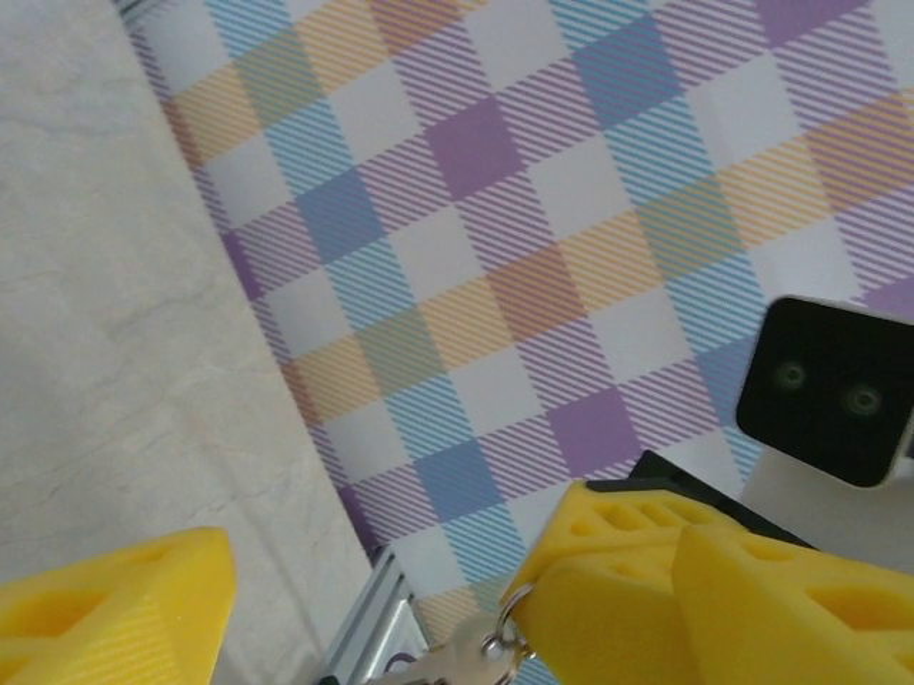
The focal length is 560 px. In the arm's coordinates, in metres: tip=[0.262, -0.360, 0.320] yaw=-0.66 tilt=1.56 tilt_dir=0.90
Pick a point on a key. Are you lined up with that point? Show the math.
Key: pixel (477, 657)
Spot straight below the gripper: left of the image
Error right in the image ≈ 0.019 m
Error up in the image ≈ -0.005 m
Image right, in the arm's axes = (cos(yaw), sin(yaw)) = (cos(-0.66), sin(-0.66)) = (0.790, -0.613)
Image up, in the arm's axes = (-sin(yaw), cos(yaw)) = (0.613, 0.790)
Move = error right × image right + error up × image up = 0.019 × (0.790, -0.613) + (-0.005) × (0.613, 0.790) = (0.012, -0.016) m
New position = tip + move = (0.262, -0.360) + (0.012, -0.016) = (0.274, -0.376) m
Length of the move = √(0.012² + (-0.016)²) = 0.02000 m
Lined up (within 0.02 m)? 0.02000 ≥ 0.02, so no
